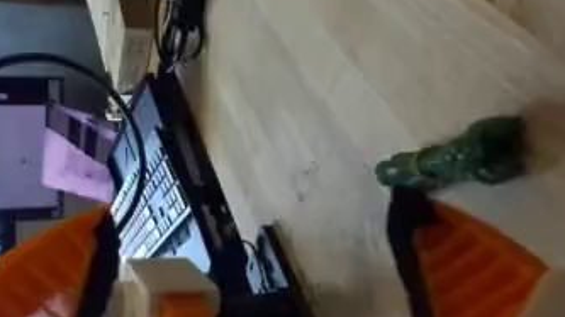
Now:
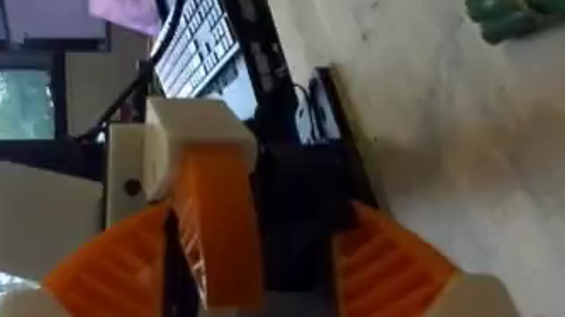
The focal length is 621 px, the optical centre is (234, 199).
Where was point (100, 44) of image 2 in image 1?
[53, 212]
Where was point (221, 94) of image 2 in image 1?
[175, 252]
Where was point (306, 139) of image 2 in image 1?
[257, 290]
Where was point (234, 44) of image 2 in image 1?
[186, 208]
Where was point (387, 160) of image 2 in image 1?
[330, 303]
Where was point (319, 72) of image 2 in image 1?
[265, 229]
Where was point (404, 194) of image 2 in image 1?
out of view
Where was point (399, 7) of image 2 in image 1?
[326, 174]
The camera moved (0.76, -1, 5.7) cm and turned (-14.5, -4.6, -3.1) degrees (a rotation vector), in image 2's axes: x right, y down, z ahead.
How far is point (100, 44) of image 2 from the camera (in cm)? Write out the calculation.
Match in image 1: (53, 212)
Lens distortion: small
With the camera's turn undone = (53, 212) rotated by (14.5, 4.6, 3.1) degrees = (106, 45)
Shift in x = 106 - 100 = 6 px, too small to triangulate
Estimated depth ≈ 219.3 cm
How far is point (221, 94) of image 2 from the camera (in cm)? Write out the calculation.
Match in image 1: (175, 252)
Lens distortion: small
With the camera's turn undone = (175, 252) rotated by (14.5, 4.6, 3.1) degrees = (226, 92)
Shift in x = 226 - 221 = 5 px, too small to triangulate
Estimated depth ≈ 84.3 cm
